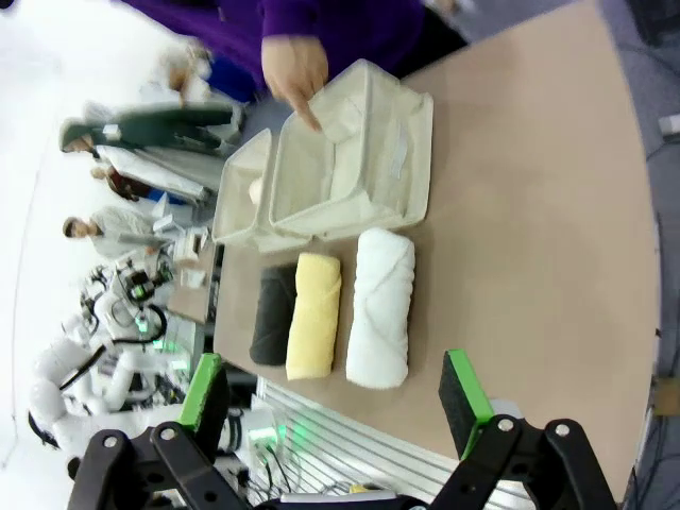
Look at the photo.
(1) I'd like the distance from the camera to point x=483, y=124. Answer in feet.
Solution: 1.6 feet
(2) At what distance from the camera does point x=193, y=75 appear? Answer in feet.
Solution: 10.9 feet
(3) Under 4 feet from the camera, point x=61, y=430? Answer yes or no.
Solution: yes
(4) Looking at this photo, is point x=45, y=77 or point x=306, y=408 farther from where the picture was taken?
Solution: point x=45, y=77
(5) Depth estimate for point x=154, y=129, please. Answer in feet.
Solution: 6.2 feet
